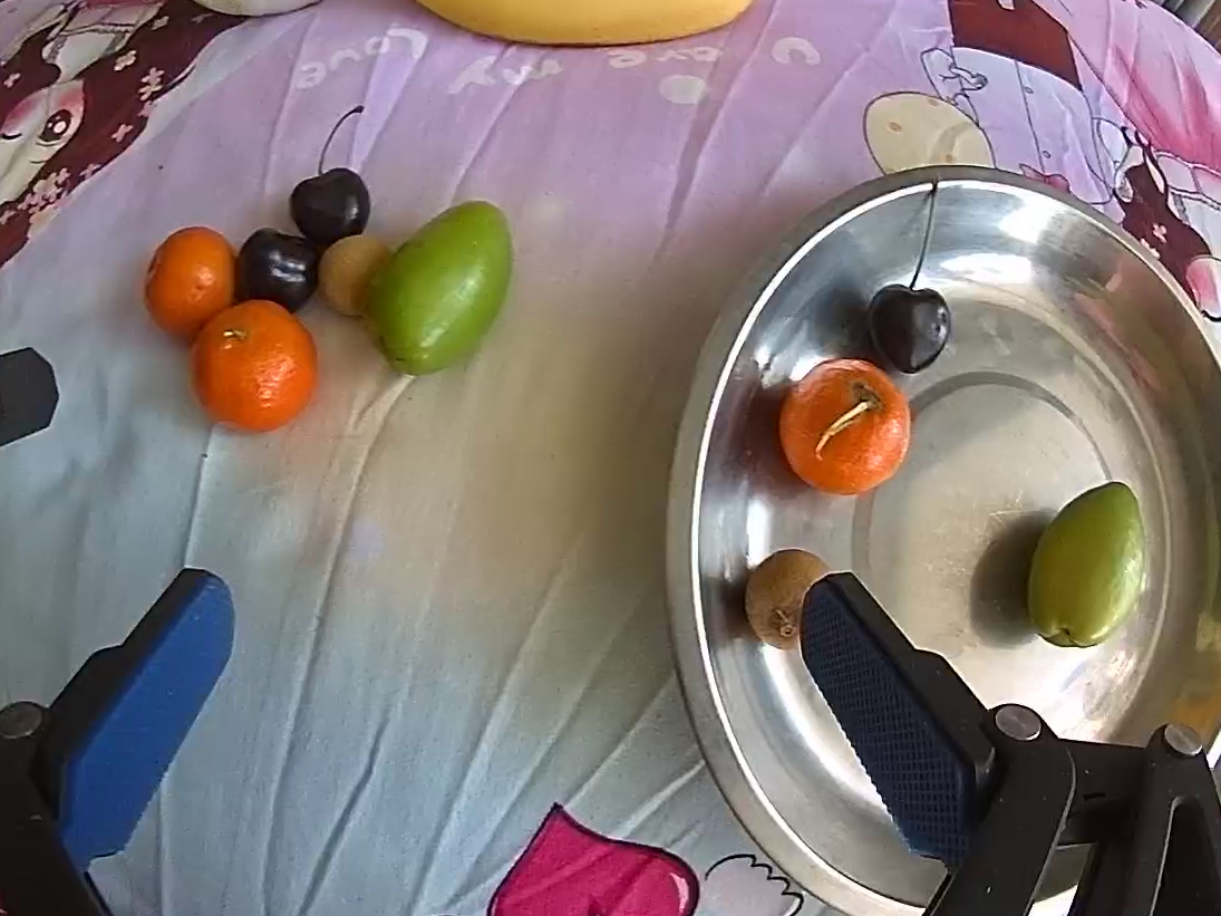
Splitting the image down the middle and listing items per half, on which half's list, right or left, does the steel bowl near column 1077, row 369 not appear?
Answer: Left
If the small brown fruit near column 779, row 581's image x-coordinate (increasing rightward) were mistakenly reported using the green fruit near column 439, row 289's, would the value be too small or too large?
Answer: Too small
Numbering the items starting from the image's right edge, which gets number 1, the green fruit near column 439, row 289 or the small brown fruit near column 779, row 581?
Answer: The small brown fruit
Reading the image line by line, starting at the top like a page of text, which of the small brown fruit near column 779, row 581 or the green fruit near column 439, row 289 comes later?
Answer: The small brown fruit
